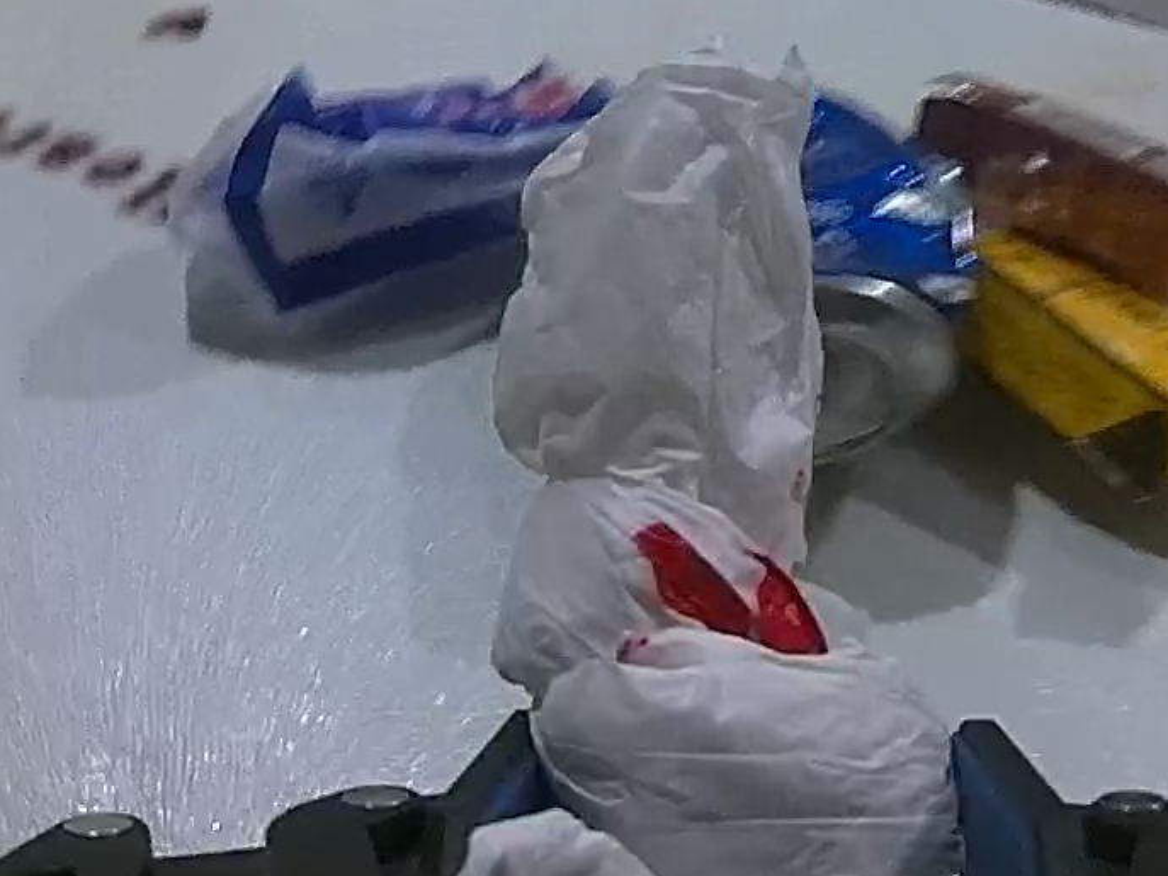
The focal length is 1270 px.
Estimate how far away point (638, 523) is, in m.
0.14
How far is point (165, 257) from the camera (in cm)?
32.9
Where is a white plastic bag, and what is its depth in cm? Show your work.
Pixel: (660, 324)
Edges: (522, 281), (813, 312)
Size in pixels = √((813 - 522)² + (312 - 281)²) = 293 px
Real size ≈ 3.8 cm
Distance from the camera = focal length · real size / size in pixels = 1270 · 3.8 / 293 = 16.5 cm
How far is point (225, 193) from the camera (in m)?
0.29
